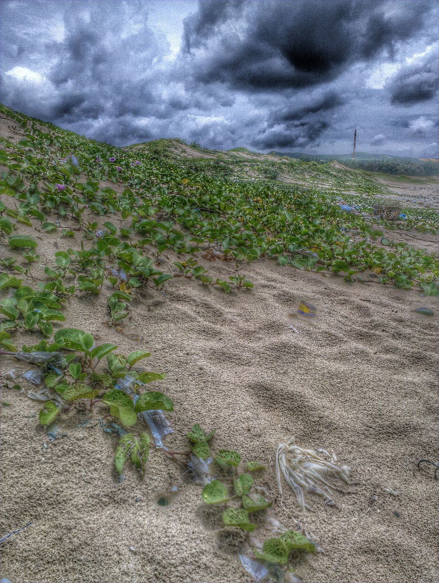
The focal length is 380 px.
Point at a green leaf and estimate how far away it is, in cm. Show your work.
Location: (73, 339)
Edge pixels: (54, 335), (93, 341)
Apparent size = √((93 - 54)² + (341 - 335)²) = 39 px
Physical size ≈ 8.7 cm
Depth = focal length × physical size / apparent size = 380 × 8.7 / 39 = 84.8 cm
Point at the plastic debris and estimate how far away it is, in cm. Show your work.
Location: (307, 472)
Edge pixels: (276, 455), (349, 483)
Apparent size = √((349 - 276)² + (483 - 455)²) = 78 px
Physical size ≈ 15.9 cm
Depth = focal length × physical size / apparent size = 380 × 15.9 / 78 = 77.5 cm
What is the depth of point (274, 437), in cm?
82.6
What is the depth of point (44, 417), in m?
0.705
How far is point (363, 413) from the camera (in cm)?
93.7
